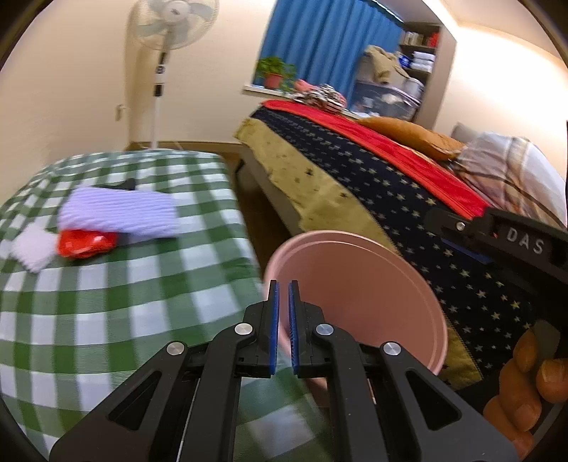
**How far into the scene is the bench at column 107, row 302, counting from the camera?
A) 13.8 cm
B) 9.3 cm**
A

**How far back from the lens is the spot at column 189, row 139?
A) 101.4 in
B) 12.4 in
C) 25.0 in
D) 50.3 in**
D

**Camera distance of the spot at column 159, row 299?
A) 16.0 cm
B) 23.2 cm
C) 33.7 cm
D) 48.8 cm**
A

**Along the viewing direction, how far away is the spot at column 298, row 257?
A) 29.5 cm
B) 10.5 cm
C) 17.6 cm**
A

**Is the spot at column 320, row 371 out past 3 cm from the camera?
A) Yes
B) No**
A

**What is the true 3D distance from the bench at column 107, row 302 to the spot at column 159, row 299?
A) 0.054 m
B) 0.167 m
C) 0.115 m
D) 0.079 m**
A

